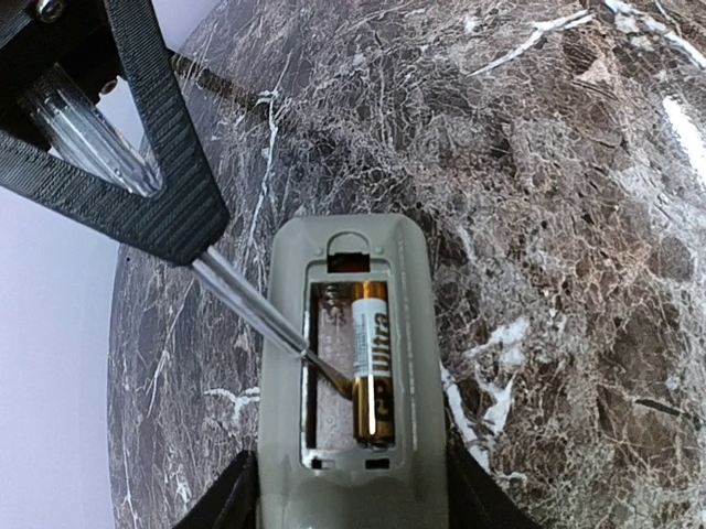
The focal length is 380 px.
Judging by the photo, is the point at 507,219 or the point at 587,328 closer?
the point at 587,328

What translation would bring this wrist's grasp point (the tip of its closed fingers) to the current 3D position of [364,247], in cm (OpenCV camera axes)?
(0.3, -5.9, 0.9)

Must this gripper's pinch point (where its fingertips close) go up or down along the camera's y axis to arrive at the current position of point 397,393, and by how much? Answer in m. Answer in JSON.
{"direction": "up", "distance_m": 0.024}

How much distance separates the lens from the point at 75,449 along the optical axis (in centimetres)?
38.9

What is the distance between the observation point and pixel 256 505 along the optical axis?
3.25 inches

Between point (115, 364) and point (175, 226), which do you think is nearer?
point (175, 226)

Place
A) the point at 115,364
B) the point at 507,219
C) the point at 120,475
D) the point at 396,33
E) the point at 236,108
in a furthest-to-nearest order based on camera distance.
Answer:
the point at 115,364, the point at 120,475, the point at 236,108, the point at 396,33, the point at 507,219

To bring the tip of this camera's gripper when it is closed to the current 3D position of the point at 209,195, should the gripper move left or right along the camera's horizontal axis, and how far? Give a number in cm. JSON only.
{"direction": "left", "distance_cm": 3.1}

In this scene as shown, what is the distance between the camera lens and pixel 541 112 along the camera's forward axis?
13.7 cm

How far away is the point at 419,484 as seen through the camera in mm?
76

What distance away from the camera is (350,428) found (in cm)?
8.5

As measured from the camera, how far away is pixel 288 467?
7.9 cm

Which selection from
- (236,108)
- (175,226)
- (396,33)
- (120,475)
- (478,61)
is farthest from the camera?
(120,475)

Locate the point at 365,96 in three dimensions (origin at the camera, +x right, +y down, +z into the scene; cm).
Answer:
(1.3, -10.2, 21.1)

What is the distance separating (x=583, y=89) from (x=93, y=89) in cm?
17.5

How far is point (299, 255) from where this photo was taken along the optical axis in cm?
10.2

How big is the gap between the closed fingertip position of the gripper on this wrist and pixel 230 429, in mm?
166

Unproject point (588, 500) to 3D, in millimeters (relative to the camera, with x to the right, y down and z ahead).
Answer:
(84, 81, 94)

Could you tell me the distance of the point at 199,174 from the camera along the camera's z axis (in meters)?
0.073

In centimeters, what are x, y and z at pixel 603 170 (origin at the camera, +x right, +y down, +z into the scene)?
(9.8, -3.6, 11.6)

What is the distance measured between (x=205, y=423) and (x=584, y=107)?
296 mm

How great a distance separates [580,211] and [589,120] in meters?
0.040

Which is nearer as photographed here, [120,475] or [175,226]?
[175,226]

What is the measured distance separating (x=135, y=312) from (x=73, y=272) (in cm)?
18.1

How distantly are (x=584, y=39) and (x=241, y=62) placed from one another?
0.338 meters

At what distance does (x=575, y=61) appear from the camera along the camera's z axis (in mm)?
129

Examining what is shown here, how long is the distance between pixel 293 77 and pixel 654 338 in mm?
287
